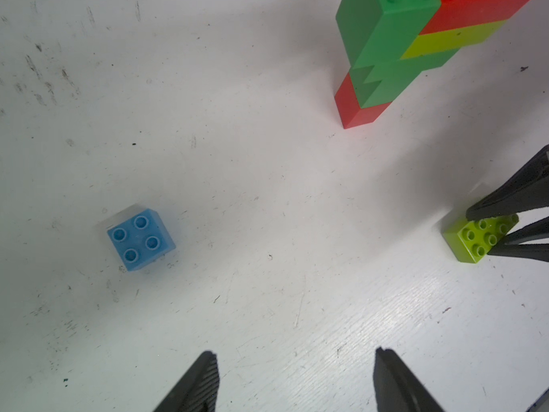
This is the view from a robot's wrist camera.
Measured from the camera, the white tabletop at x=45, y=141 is 9.0 inches away.
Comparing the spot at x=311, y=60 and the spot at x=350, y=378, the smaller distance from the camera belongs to the spot at x=350, y=378.
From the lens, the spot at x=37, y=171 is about 8.8 inches away.
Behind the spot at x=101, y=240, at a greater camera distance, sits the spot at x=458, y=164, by 1.5 inches.
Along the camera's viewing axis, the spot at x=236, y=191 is 9.3 inches out.
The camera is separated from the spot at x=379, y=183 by 9.8 inches.
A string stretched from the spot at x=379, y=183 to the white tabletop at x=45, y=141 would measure 11.0 inches.
